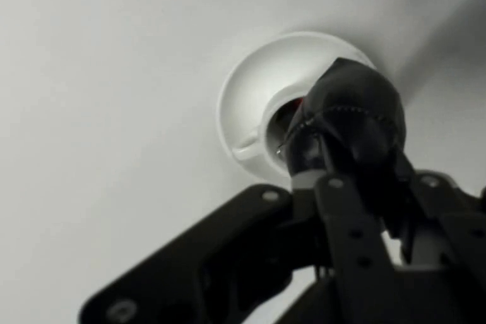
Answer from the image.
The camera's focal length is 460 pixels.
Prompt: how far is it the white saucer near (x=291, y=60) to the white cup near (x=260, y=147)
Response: About 6.3 centimeters.

